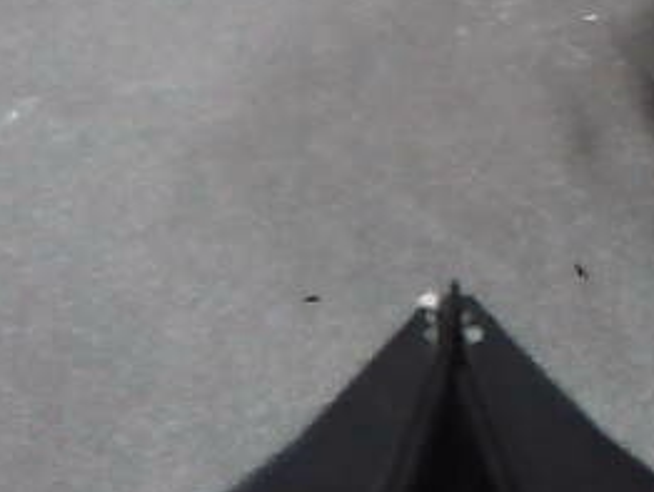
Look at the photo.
[request] Say which is more distant from the camera: the surface at (485, 248) or the surface at (365, 46).
[reply] The surface at (365, 46)
[request] So how far away from us is the surface at (650, 216) in this picture?
[reply] 12.5 in
[request] Compare the depth of the surface at (238, 458) and the surface at (455, 236). Which is farther?
[reply] The surface at (455, 236)
[request] In this image, is the surface at (652, 183) over 7 in away from the camera? (Y/N)
[reply] Y
